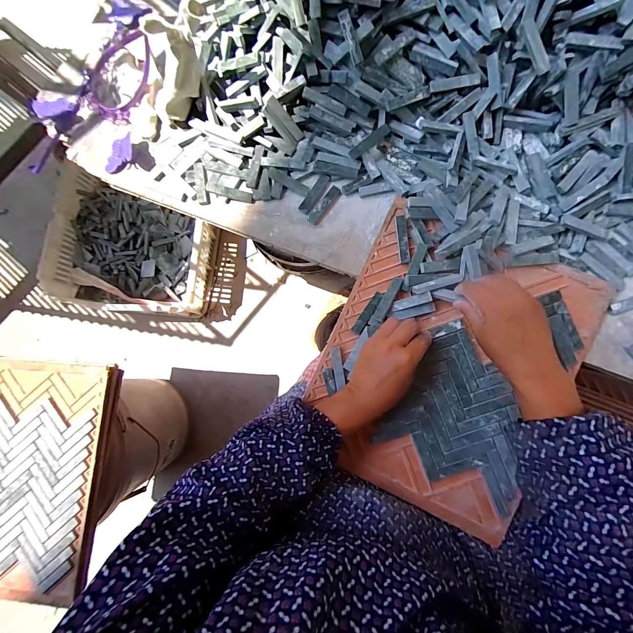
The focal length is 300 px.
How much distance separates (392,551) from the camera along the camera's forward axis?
10.65 inches

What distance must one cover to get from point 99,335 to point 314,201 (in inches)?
25.77

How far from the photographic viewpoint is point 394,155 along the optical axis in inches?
16.88

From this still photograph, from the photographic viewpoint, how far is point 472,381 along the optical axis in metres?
0.387

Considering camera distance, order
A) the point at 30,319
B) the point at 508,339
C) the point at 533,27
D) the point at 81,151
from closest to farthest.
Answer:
the point at 508,339, the point at 533,27, the point at 81,151, the point at 30,319

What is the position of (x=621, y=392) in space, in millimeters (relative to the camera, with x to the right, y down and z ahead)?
(562, 141, 560)

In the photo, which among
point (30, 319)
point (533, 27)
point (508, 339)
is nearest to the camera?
point (508, 339)

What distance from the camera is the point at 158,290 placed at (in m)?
0.772

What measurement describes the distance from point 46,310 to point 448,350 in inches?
32.54

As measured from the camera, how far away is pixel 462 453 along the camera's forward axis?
38.3 cm

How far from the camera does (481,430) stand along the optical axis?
0.380 m

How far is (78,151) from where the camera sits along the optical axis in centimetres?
42.1

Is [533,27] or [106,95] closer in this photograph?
[533,27]

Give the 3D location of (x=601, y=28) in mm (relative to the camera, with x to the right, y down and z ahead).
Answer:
(337, -340, 358)

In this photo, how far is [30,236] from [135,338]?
354 millimetres

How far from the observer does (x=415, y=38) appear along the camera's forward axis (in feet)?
1.286

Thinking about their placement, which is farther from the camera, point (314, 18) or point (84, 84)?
point (84, 84)

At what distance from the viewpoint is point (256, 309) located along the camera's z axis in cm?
87.3

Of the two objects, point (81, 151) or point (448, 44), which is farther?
point (81, 151)

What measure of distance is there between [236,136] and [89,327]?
609 millimetres

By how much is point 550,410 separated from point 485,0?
18.65 inches

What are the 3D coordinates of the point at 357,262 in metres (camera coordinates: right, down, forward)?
(0.057, -0.075, 0.421)

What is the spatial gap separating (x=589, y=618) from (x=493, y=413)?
0.184 m
